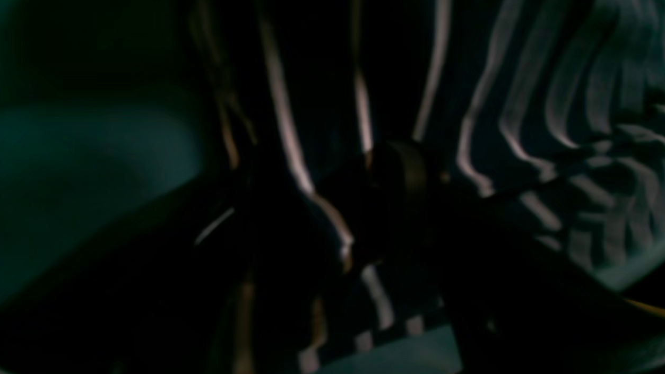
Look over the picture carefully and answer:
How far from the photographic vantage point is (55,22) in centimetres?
8.5

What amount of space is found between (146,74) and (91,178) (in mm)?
39

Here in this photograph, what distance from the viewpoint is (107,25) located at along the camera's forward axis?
8.8 centimetres

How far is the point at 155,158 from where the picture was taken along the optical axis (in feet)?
0.313

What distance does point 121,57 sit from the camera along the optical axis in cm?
9.1

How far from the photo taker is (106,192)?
0.097 m

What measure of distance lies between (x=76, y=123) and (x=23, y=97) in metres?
0.015

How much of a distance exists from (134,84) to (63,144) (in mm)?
29

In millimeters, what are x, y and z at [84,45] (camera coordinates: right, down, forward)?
(-75, -43, 88)

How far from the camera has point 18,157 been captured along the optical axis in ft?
0.294

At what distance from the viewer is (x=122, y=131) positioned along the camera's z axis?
0.094 meters

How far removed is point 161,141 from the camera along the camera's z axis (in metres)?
0.095

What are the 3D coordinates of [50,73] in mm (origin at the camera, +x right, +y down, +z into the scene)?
(-85, -34, 87)

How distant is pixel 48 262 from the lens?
3.82 inches

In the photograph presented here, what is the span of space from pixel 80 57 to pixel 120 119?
20 millimetres

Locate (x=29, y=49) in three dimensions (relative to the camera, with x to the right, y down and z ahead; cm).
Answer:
(-8.8, -4.0, 8.5)

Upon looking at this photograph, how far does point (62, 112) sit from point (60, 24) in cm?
2.6

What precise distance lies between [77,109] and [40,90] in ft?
0.034
